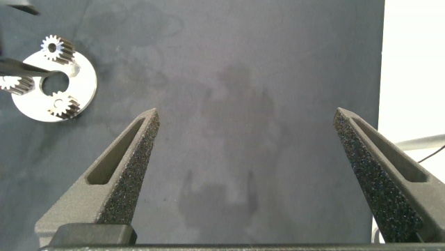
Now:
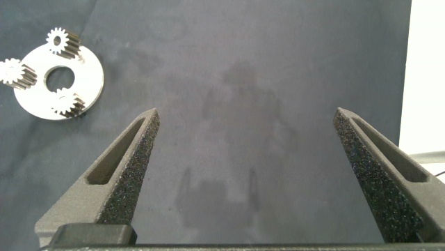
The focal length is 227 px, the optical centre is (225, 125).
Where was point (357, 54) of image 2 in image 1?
[336, 47]
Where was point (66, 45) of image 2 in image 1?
[61, 53]
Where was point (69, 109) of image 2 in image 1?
[65, 111]
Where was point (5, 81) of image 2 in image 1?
[3, 87]
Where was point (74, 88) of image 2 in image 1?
[68, 91]
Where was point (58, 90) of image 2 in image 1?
[53, 93]
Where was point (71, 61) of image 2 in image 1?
[65, 66]
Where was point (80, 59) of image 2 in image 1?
[73, 64]
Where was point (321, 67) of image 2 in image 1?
[302, 60]
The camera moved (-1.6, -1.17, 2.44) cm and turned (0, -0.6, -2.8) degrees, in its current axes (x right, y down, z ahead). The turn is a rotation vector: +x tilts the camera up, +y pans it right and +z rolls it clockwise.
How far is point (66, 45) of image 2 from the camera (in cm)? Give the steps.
In image 1: (61, 53)
Lens distortion: small
Without the rotation = (61, 53) rotated by (0, 0.6, 2.8) degrees = (68, 46)
Shift in x = 68 - 66 = 2 px, too small to triangulate
Depth ≈ 34.2 cm
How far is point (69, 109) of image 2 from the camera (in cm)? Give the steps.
In image 1: (65, 111)
Lens distortion: small
Without the rotation = (65, 111) rotated by (0, 0.6, 2.8) degrees = (69, 103)
Shift in y = 103 - 109 = -6 px, too small to triangulate
Depth ≈ 35.4 cm
